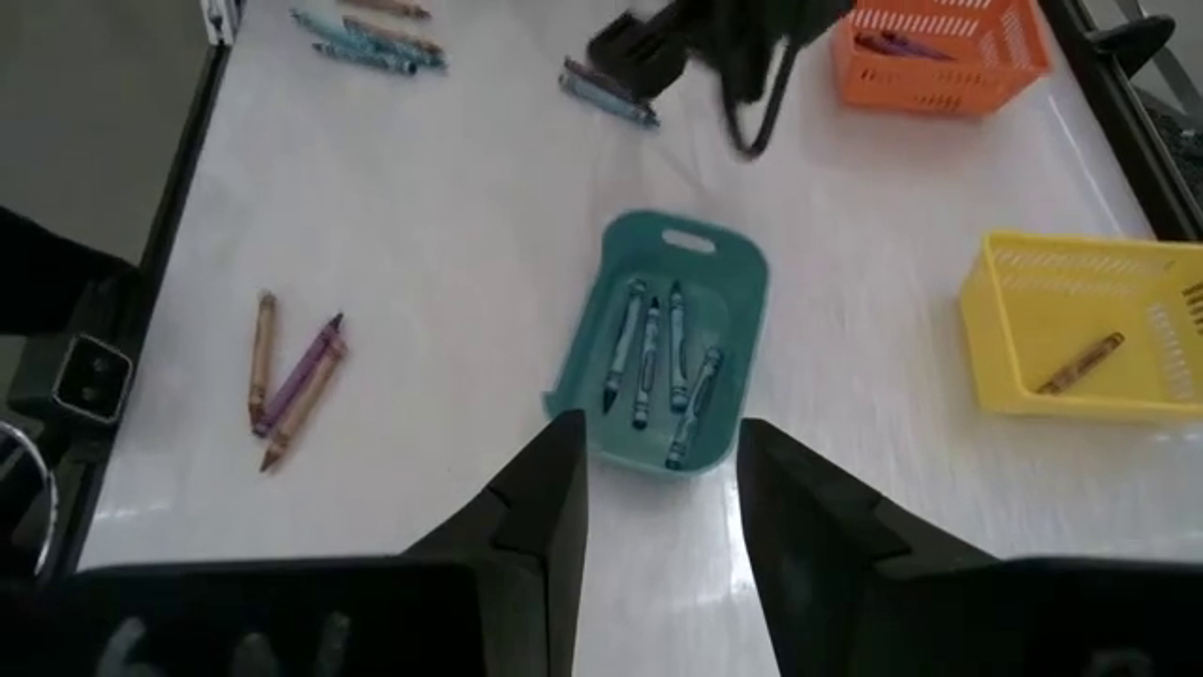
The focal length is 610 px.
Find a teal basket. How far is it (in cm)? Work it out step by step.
Position in the image: (660, 348)
Edges: (627, 463), (696, 221)
Apparent size = √((696 − 627)² + (463 − 221)²) = 252 px
Physical size ≈ 15.7 cm
Depth = focal length × physical size / apparent size = 610 × 15.7 / 252 = 38.0 cm
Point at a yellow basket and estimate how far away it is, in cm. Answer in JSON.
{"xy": [1081, 339], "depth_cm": 41.9}
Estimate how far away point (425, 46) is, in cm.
50.7
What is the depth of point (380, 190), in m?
0.452
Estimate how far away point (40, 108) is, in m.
1.515
